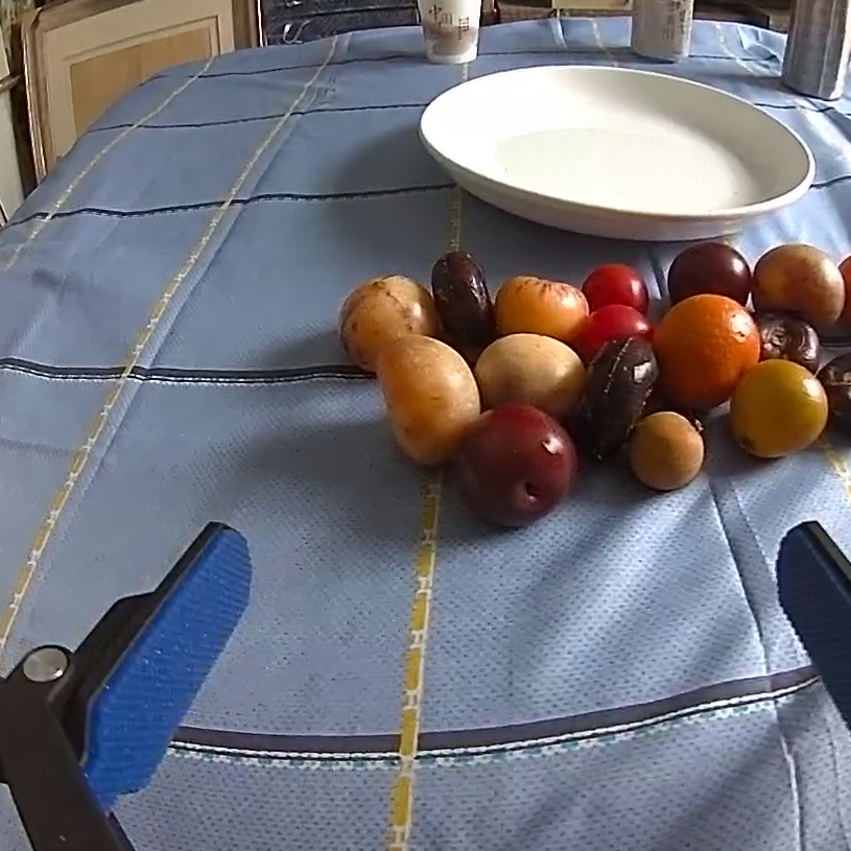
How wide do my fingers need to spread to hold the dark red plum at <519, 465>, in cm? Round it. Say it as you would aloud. Four centimetres.
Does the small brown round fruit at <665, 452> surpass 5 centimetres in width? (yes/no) No.
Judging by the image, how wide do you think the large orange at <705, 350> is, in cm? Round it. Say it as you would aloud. Four centimetres.
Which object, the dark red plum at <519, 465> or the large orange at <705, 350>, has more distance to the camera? The large orange.
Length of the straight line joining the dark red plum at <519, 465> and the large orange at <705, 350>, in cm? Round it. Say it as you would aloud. Eight centimetres.
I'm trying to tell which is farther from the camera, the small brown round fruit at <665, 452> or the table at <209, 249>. The table.
